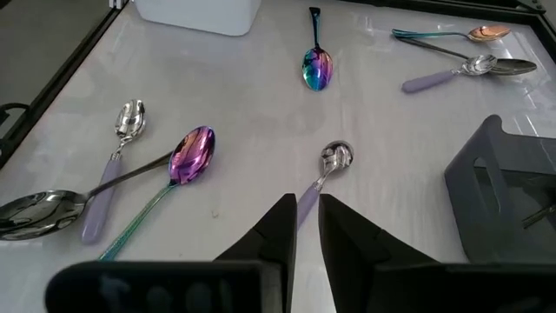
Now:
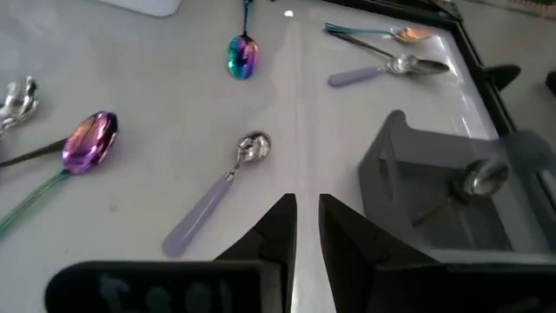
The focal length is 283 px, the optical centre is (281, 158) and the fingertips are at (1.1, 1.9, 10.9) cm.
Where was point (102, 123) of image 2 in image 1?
[203, 136]
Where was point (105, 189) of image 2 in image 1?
[208, 198]
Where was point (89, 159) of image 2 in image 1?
[193, 170]
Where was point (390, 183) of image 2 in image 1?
[491, 192]
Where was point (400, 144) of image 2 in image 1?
[500, 151]
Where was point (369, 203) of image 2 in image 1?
[462, 212]
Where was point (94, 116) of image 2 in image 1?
[195, 130]
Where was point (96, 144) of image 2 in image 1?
[199, 157]
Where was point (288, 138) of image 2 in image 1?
[368, 147]
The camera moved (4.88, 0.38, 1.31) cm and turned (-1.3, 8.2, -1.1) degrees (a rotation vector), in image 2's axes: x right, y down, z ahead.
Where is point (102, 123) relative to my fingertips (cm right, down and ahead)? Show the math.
Match in image 1: (203, 136)
Lens distortion: small
Without the rotation = (203, 136) rotated by (1.3, -8.2, 1.1) degrees = (158, 126)
Disparity in x = 158 - 102 = 56 px
Pixels from centre = 158 - 281 = -123 px
Depth = (focal length * move right - pixels from centre * move ahead) / disparity = (283 * 4.88 - (-123) * 1.31) / 56 = (1381.04 - (-161.13)) / 56 = 1542.17 / 56 = 27.5 cm
Right of the camera ≈ -17.6 cm
Down from the camera ≈ -3.4 cm
Offset = (right, down, depth) - fingertips = (-17.6, -3.4, 27.5) - (1.1, 1.9, 10.9) = (-18.7, -5.3, 16.6) cm
Between the fingers? no
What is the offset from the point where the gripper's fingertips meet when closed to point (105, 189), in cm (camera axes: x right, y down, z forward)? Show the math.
Match in image 1: (208, 198)
Lens distortion: small
Without the rotation = (208, 198) rotated by (1.3, -8.2, 1.1) degrees = (162, 191)
Disparity in x = 162 - 105 = 57 px
Pixels from centre = 162 - 281 = -119 px
Depth = (focal length * move right - pixels from centre * move ahead) / disparity = (283 * 4.88 - (-119) * 1.31) / 57 = (1381.04 - (-155.89)) / 57 = 1536.93 / 57 = 27.0 cm
Right of the camera = (x - centre x) * depth / focal length = (105 - 281) * 27.0 / 283 = -16.8 cm
Down from the camera = (y - centre y) * depth / focal length = (189 - 158) * 27.0 / 283 = 3.0 cm
Offset = (right, down, depth) - fingertips = (-16.8, 3.0, 27.0) - (1.1, 1.9, 10.9) = (-17.9, 1.1, 16.1) cm
Between the fingers? no
